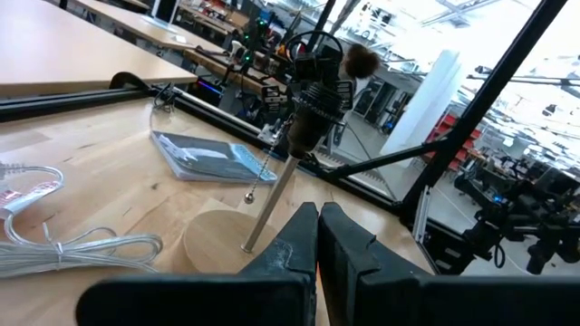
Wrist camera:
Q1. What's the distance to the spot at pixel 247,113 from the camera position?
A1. The distance from the camera to the spot at pixel 247,113 is 2.515 metres.

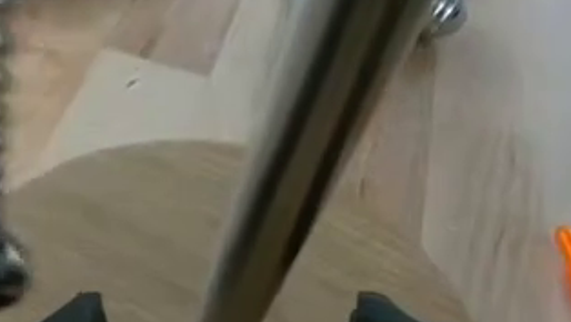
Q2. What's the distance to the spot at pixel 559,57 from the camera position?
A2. The distance from the camera to the spot at pixel 559,57 is 0.288 metres.

